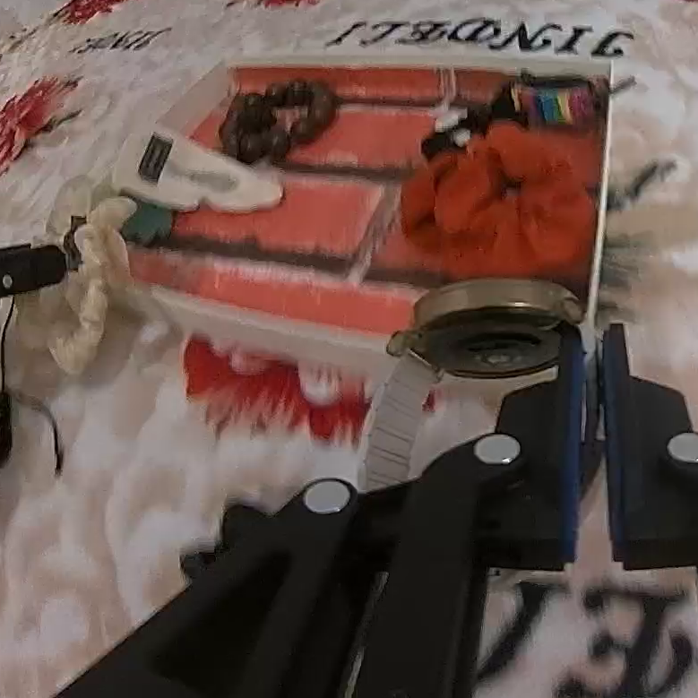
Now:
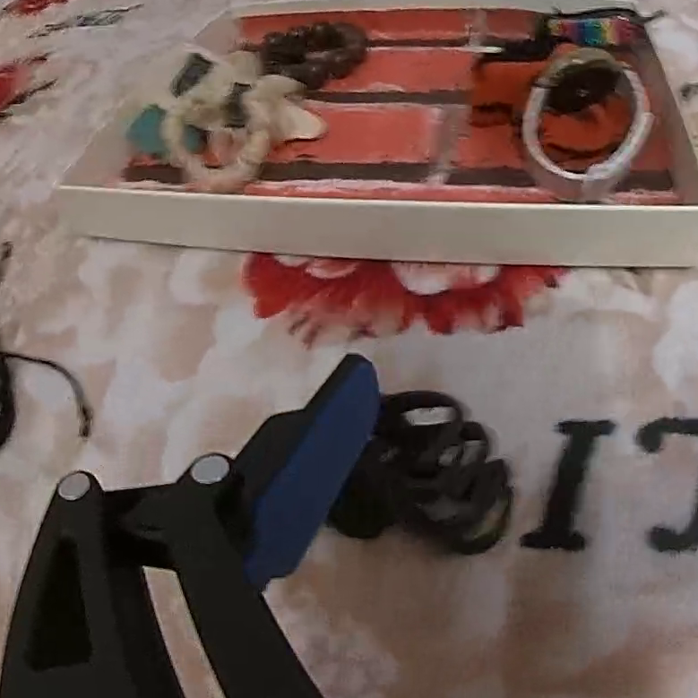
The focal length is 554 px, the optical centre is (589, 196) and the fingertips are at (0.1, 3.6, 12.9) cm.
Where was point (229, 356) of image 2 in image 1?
[162, 428]
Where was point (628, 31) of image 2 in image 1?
[584, 108]
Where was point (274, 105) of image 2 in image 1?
[234, 181]
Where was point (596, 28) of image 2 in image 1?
[553, 102]
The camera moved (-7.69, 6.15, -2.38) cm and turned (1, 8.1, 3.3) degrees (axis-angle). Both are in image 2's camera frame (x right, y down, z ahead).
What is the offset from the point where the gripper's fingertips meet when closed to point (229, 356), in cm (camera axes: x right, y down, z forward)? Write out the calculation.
Match in image 1: (162, 428)
Lens distortion: too large to triangulate
Depth by eye ~ 17.6 cm
Right of the camera ~ -14.0 cm
Down from the camera ~ 6.2 cm
From the fingertips = (right, down, depth) - fingertips = (-14.0, 6.2, 17.6) - (0.1, 3.6, 12.9) = (-14.1, 2.6, 4.7) cm
If I closed now, would that point be between the fingertips? no
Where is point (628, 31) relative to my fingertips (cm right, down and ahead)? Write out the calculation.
Match in image 1: (584, 108)
Lens distortion: small
Without the rotation = (584, 108) rotated by (-1, -8.1, -3.3) degrees = (500, 120)
Shift in x = 500 - 628 = -128 px
Pixels from centre = 500 - 589 = -89 px
Depth = (focal length * move right - pixels from centre * move ahead) / shift = (554 * (-7.69) - (-89) * (-2.38)) / (-128) = (-4260.26 - 211.82) / (-128) = -4472.08 / (-128) = 34.9 cm
Right of the camera ~ 2.6 cm
Down from the camera ~ -10.7 cm
From the fingertips = (right, down, depth) - fingertips = (2.6, -10.7, 34.9) - (0.1, 3.6, 12.9) = (2.5, -14.3, 22.0) cm
If I closed now, would that point be between the fingertips? no
